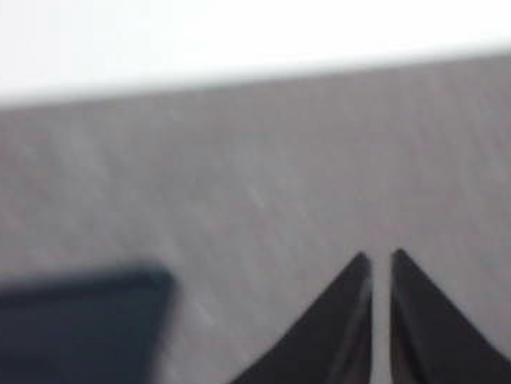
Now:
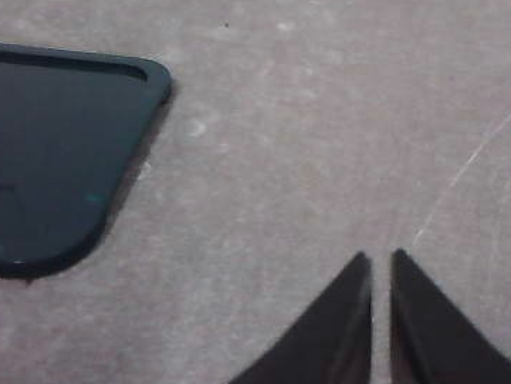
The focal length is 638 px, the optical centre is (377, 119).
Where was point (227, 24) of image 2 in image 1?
[216, 209]
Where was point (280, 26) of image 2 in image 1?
[254, 196]
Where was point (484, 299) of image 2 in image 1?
out of view
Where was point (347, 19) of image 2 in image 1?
[314, 175]
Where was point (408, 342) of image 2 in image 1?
on the gripper
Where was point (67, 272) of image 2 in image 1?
out of view
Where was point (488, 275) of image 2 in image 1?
out of view
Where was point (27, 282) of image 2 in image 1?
out of view
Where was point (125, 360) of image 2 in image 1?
out of view
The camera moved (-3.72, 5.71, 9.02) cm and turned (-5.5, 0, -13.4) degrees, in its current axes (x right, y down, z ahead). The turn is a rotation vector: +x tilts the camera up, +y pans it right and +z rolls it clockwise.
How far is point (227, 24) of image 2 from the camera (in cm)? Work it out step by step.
Match in image 1: (216, 209)
Lens distortion: small
Corrected for the turn = (216, 209) rotated by (5.5, 0, 13.4) degrees = (208, 108)
Shift in y = 108 - 24 = 84 px
Pixels from centre = 108 - 119 = -11 px
Depth = (focal length × move down - pixels from centre × move ahead) / shift = (638 × 5.71 - (-11) × 9.02) / 84 = (3642.98 - (-99.22)) / 84 = 3742.2 / 84 = 44.5 cm
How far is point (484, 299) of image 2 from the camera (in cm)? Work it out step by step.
Match in image 1: out of view, so can't triangulate
Estimated depth ≈ 27.5 cm
